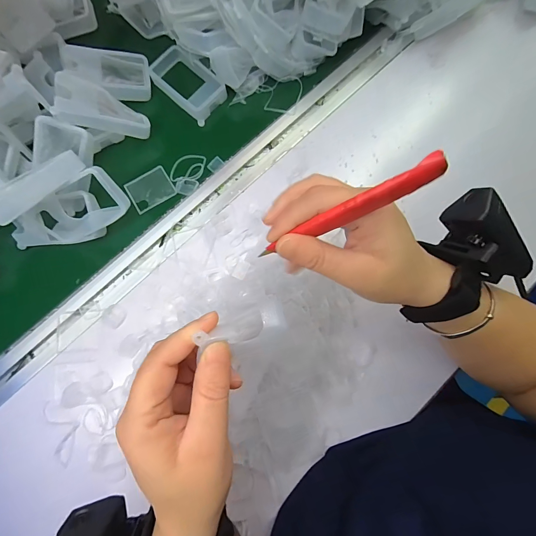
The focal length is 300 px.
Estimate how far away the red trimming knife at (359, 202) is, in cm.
16.7
